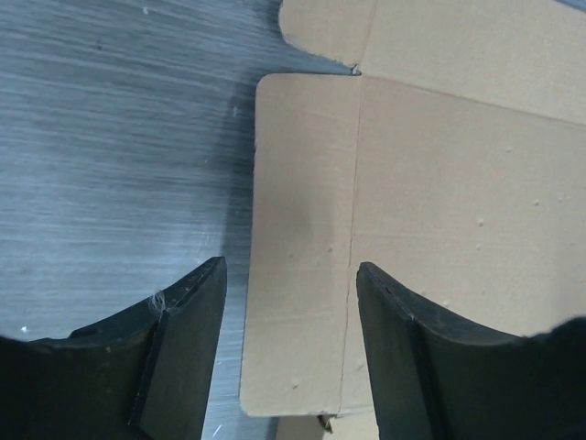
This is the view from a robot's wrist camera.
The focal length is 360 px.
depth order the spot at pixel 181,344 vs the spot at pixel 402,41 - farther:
The spot at pixel 402,41.
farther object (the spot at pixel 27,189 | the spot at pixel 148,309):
The spot at pixel 27,189.
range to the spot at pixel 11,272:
17.2 centimeters.
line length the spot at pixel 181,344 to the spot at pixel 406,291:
6.4 centimeters.
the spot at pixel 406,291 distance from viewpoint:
10.5 centimeters.
